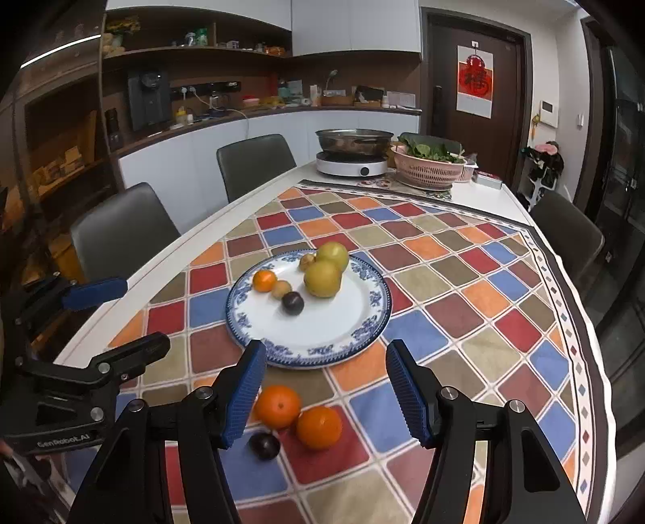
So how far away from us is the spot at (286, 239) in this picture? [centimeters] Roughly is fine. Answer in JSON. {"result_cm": 46}
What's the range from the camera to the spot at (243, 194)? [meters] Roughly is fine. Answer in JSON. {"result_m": 0.85}
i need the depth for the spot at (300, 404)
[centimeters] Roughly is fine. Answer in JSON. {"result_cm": 20}
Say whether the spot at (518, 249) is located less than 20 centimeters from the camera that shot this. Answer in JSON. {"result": false}
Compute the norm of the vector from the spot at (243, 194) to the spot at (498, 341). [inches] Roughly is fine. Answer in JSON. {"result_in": 35}
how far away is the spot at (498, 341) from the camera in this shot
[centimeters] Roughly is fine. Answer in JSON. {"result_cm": 26}
